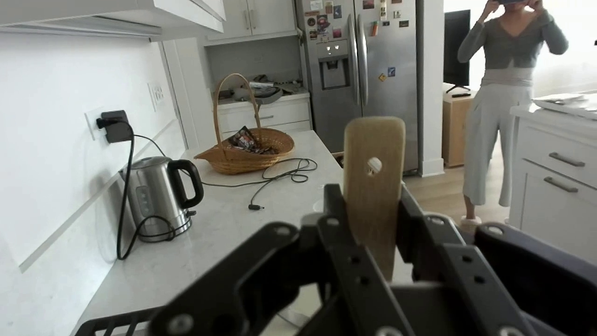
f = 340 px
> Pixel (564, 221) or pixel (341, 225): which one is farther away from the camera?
Pixel (564, 221), it's more distant.
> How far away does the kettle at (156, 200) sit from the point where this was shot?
Close to 82 cm.
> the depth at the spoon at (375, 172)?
14 cm, roughly.
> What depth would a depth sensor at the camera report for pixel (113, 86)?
Depth: 98 cm.
